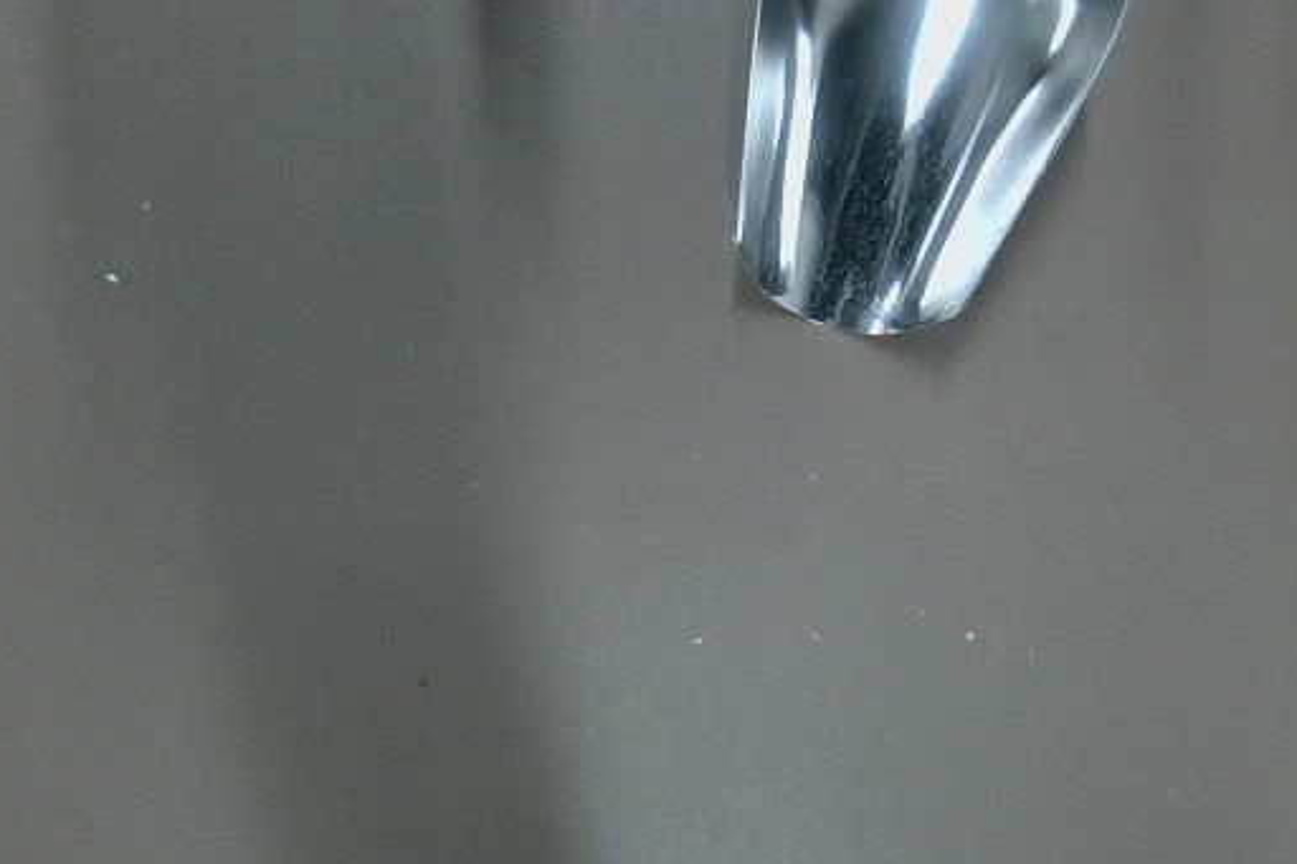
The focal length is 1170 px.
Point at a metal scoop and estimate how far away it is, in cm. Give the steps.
Location: (933, 84)
Opposite edges: (748, 78), (1084, 103)
Apparent size = sqrt((1084 - 748)**2 + (103 - 78)**2) = 337 px
Physical size ~ 9.4 cm
Distance from the camera = focal length * physical size / apparent size = 1170 * 9.4 / 337 = 32.6 cm
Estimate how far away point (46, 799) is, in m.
0.348
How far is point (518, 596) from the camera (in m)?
0.352
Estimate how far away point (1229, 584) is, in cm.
36.3
